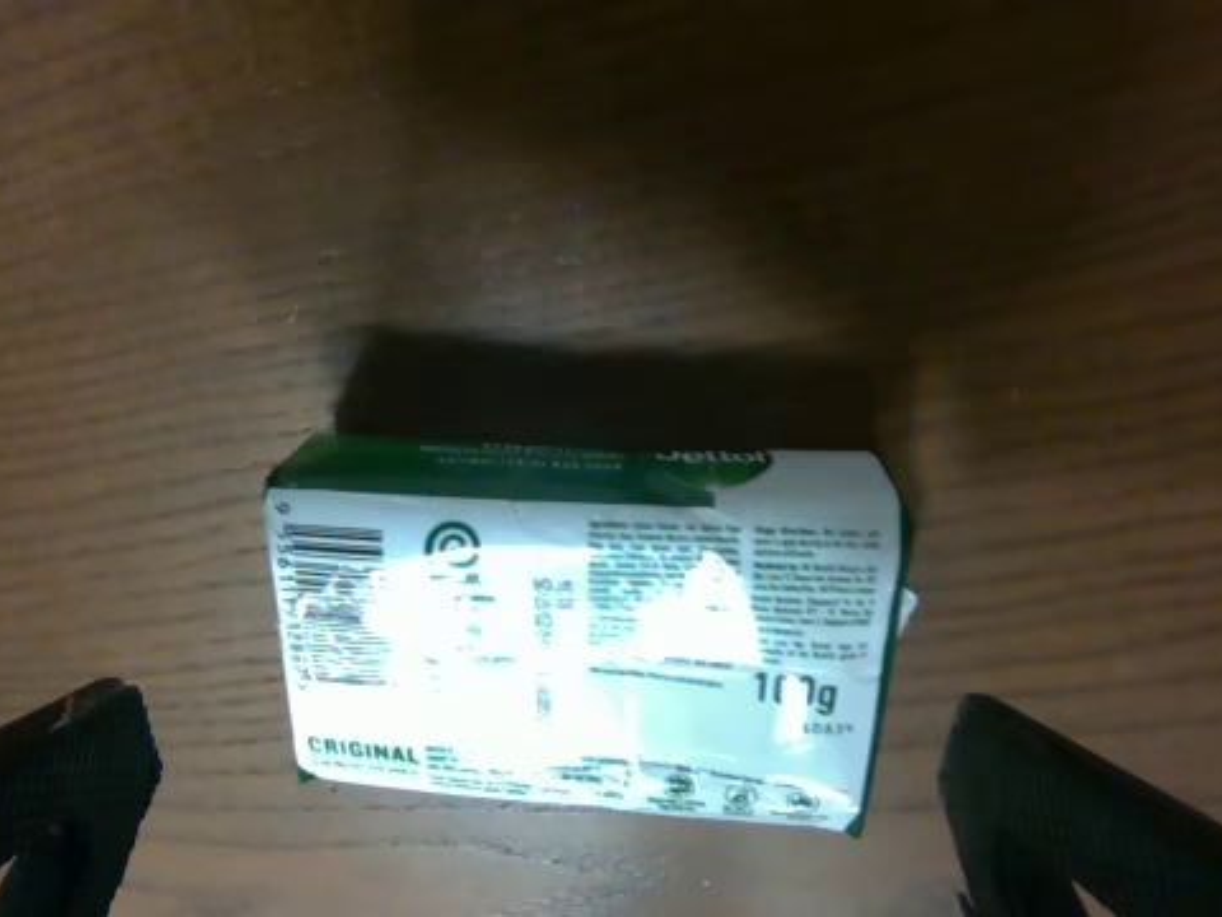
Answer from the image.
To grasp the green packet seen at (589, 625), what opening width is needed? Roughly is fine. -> I'd estimate 5 centimetres.
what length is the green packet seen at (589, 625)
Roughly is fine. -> My estimate is 8 centimetres.
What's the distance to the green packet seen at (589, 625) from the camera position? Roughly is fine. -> Approximately 11 centimetres.
